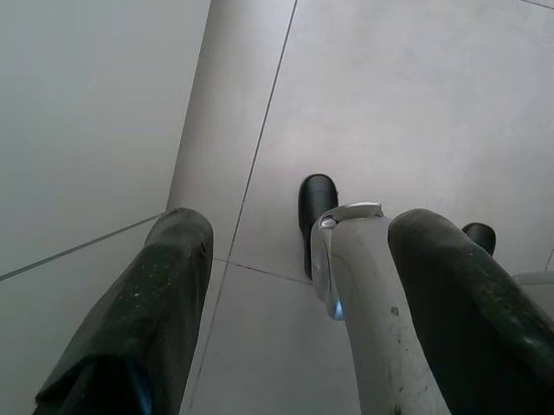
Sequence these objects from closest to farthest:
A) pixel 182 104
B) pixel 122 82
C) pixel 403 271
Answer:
pixel 403 271 → pixel 122 82 → pixel 182 104

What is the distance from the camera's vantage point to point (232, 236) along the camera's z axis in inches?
25.63

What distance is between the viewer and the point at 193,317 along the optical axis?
0.08 m

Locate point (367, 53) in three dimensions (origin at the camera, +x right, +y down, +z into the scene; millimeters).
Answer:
(152, -266, 604)

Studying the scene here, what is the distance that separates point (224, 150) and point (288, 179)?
125mm

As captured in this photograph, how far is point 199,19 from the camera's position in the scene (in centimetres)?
50.3

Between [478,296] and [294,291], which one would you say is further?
[294,291]

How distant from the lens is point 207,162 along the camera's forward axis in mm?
632

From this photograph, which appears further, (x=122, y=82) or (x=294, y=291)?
(x=294, y=291)

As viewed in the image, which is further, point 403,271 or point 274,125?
point 274,125

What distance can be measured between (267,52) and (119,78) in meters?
0.34

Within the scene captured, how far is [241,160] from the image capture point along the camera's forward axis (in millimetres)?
632

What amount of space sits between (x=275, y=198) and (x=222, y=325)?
264 mm

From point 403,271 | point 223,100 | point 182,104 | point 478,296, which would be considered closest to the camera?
point 478,296

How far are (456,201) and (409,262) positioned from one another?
61.9 cm

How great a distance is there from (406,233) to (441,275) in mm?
21

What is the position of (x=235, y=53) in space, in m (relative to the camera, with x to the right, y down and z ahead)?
(-0.076, -0.267, 0.606)

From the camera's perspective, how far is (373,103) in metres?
0.61

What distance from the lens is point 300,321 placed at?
2.183ft

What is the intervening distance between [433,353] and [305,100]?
57.8 centimetres

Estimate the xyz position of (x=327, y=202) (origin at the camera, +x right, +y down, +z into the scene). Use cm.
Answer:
(8.5, -0.8, 61.4)

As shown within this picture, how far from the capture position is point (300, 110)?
618 millimetres

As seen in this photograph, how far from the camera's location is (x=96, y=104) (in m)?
0.30
